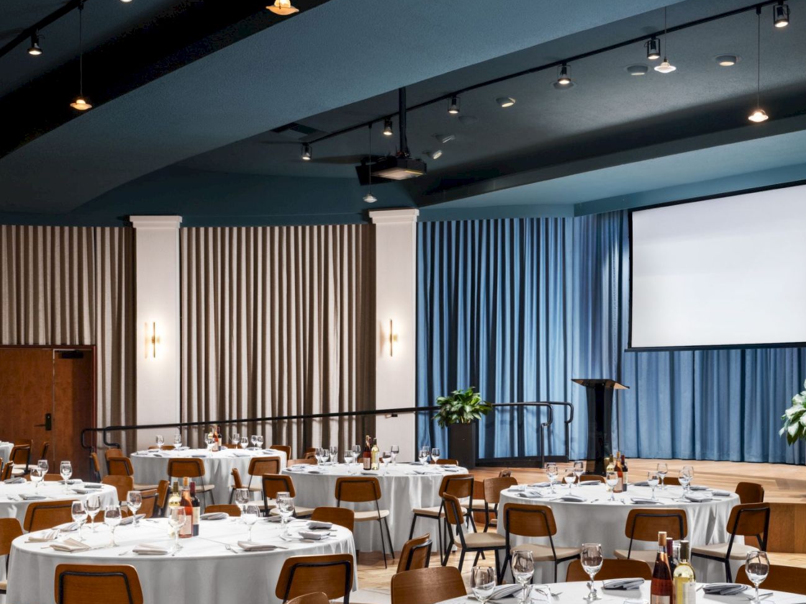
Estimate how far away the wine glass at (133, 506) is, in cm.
513.7
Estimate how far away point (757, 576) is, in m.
3.24
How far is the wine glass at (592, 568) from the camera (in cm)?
343.9
